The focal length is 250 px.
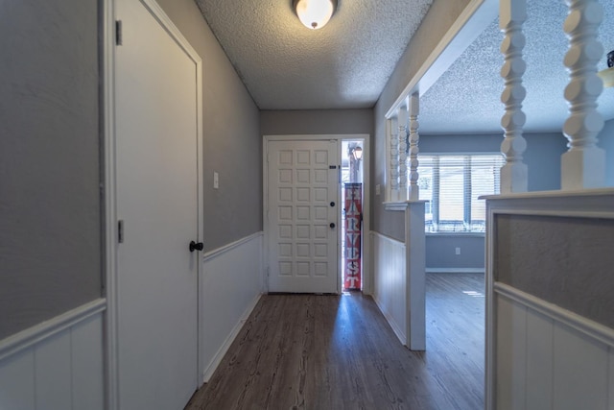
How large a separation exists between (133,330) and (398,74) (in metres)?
2.67

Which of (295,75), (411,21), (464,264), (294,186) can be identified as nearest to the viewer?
(411,21)

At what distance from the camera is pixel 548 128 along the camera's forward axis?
4.27 m

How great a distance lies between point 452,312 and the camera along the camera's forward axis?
2.82 meters

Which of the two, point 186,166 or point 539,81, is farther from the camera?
point 539,81

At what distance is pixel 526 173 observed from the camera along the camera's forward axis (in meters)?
1.03

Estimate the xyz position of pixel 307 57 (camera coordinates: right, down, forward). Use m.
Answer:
(0.00, -1.30, 2.24)

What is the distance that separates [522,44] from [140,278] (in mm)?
1845

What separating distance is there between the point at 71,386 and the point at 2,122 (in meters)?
0.79

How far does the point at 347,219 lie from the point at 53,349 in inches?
124

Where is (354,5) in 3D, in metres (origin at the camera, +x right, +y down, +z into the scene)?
(0.31, -1.30, 1.66)

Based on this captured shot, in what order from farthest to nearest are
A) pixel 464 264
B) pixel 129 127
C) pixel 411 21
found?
pixel 464 264 > pixel 411 21 > pixel 129 127

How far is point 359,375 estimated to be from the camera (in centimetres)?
177

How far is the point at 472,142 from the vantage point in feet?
14.9

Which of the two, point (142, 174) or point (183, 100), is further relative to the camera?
point (183, 100)

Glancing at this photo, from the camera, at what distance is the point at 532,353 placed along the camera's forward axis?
0.92m

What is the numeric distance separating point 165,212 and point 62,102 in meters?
0.64

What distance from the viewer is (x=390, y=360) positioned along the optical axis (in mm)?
1935

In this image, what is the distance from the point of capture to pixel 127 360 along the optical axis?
3.37 ft

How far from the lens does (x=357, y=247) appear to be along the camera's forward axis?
357 cm

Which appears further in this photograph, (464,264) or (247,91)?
(464,264)

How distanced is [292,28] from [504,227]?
73.1 inches

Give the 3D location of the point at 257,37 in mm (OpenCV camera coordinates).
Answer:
(-386, -1303, 1987)
